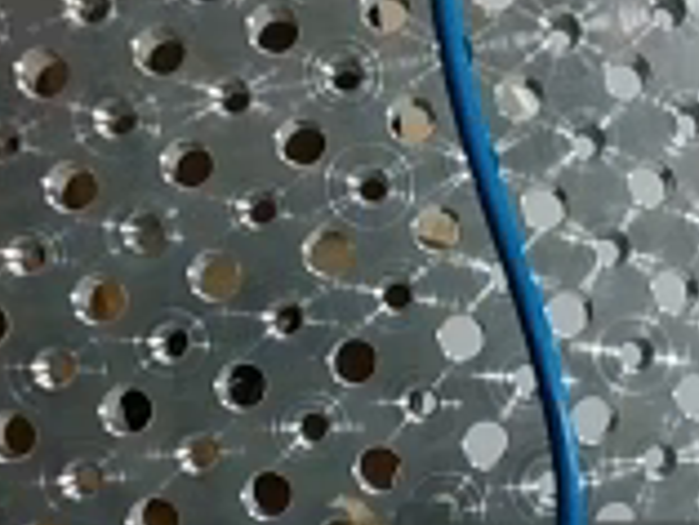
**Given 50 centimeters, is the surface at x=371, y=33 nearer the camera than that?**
yes

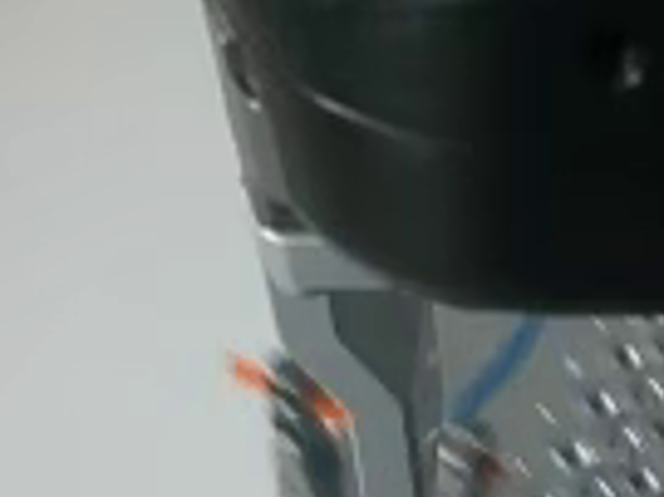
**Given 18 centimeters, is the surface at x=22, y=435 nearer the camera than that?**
no

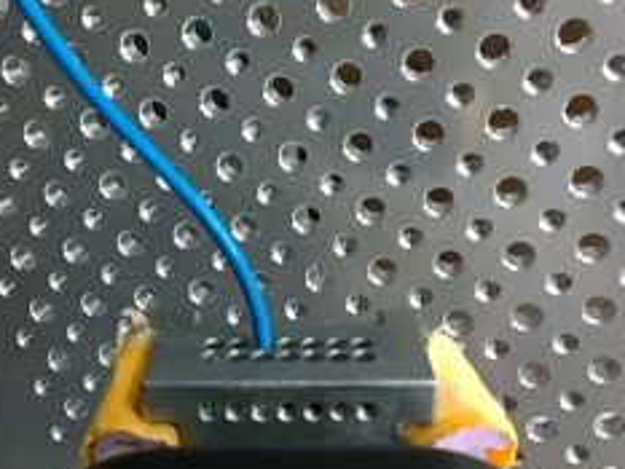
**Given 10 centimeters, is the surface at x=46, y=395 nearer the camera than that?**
no

